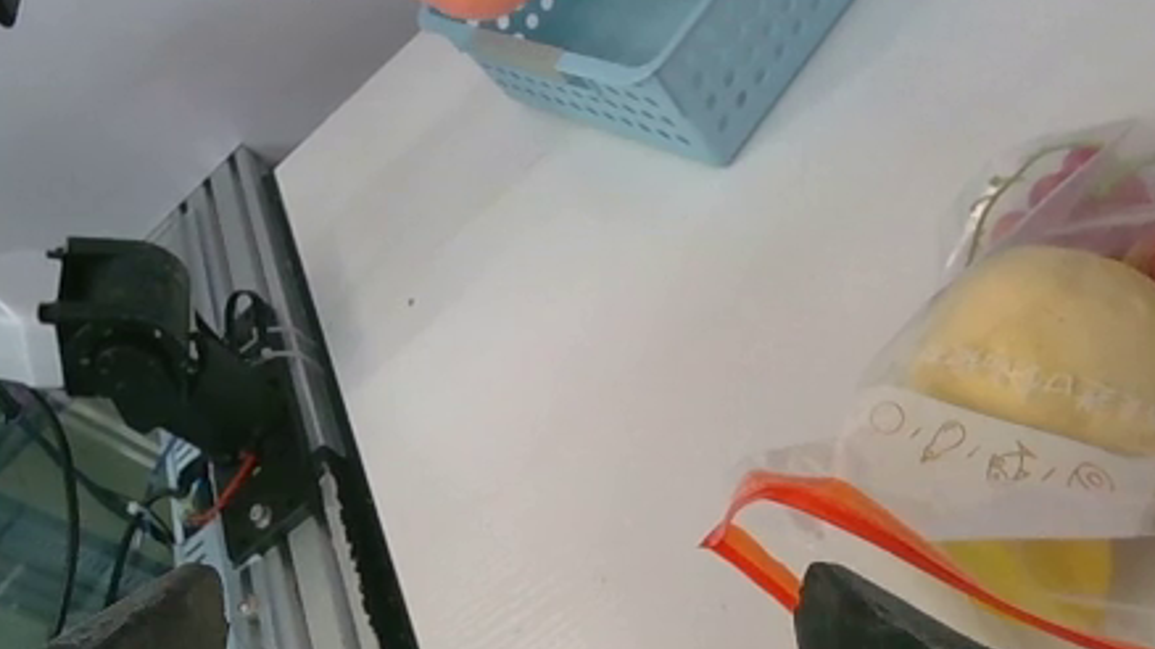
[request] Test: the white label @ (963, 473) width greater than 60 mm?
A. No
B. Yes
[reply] A
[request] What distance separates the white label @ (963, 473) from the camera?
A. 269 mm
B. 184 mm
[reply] A
